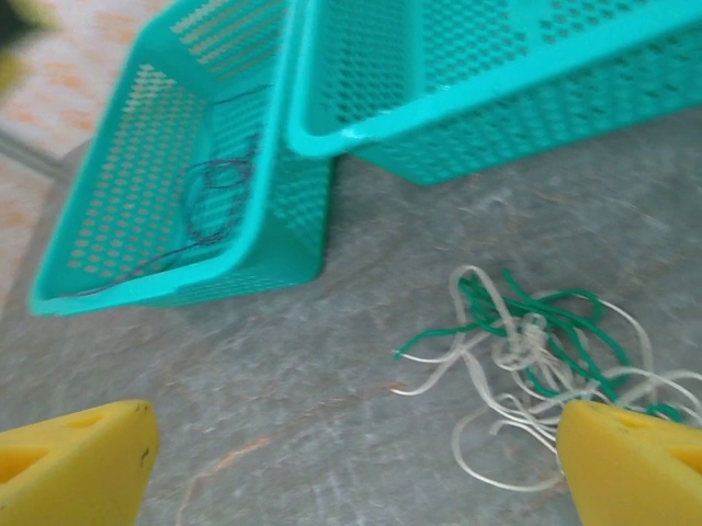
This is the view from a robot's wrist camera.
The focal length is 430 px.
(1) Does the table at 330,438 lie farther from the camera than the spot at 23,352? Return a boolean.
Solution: False
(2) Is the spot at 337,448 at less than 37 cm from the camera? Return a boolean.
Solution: True
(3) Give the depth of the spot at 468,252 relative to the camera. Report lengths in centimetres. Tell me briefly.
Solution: From the viewpoint of this photo, the spot at 468,252 is 27.4 cm away.
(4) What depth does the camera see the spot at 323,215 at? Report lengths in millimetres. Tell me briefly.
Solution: In camera coordinates, the spot at 323,215 has a depth of 338 mm.
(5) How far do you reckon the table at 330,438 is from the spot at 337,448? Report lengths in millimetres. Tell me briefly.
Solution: Taking depth into account, the table at 330,438 and the spot at 337,448 are 8 mm apart.
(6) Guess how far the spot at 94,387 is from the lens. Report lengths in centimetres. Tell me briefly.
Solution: The spot at 94,387 appears at a camera distance of 44.0 cm.
